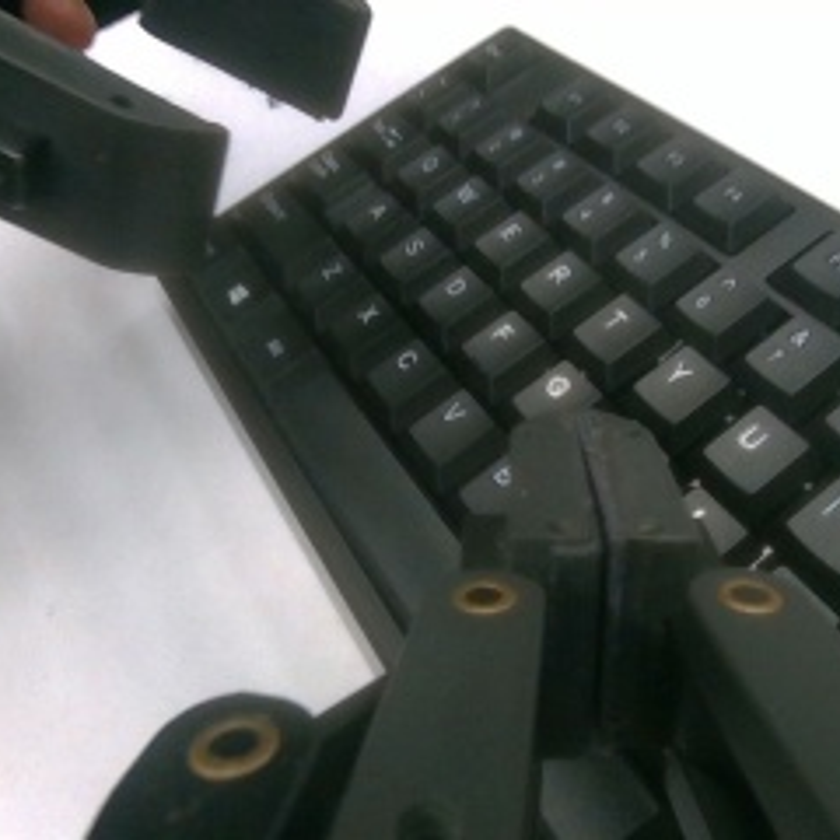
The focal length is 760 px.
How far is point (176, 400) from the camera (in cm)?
19.9
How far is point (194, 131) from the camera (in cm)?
9.0
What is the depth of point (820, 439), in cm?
13.3
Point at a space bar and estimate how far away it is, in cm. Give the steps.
Location: (400, 540)
Endpoints: (329, 508), (400, 463)
Size in the image = √((400 - 329)² + (508 - 463)²) = 84 px
Physical size ≈ 1.7 cm
Depth = focal length · physical size / size in the image = 760 · 1.7 / 84 = 15.4 cm
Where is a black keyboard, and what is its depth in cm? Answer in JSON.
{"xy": [526, 257], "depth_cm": 17.1}
